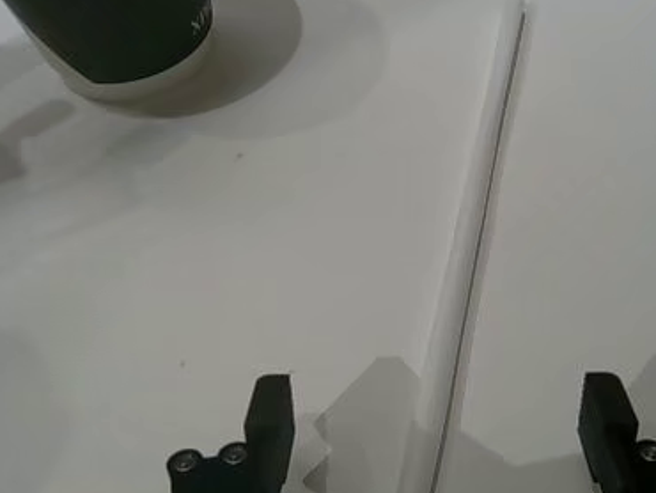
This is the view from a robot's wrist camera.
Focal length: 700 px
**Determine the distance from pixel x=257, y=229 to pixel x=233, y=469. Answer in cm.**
About 10.5 cm, straight-line.

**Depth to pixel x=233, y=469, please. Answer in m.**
That's 0.150 m.

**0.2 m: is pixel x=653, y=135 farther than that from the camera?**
Yes

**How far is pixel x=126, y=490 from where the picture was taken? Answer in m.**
Around 0.193 m.

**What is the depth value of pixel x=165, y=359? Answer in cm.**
I'd estimate 21.6 cm.

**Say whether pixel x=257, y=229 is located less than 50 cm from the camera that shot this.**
Yes

